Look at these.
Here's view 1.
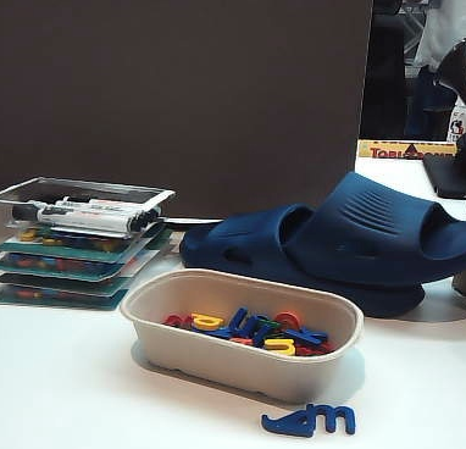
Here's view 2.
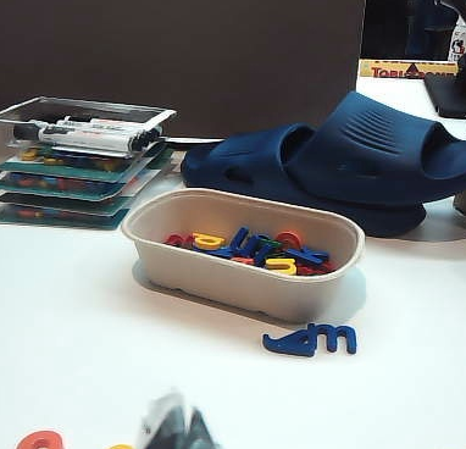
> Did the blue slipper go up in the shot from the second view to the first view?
No.
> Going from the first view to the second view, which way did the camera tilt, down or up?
Down.
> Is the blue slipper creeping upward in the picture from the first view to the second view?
Yes.
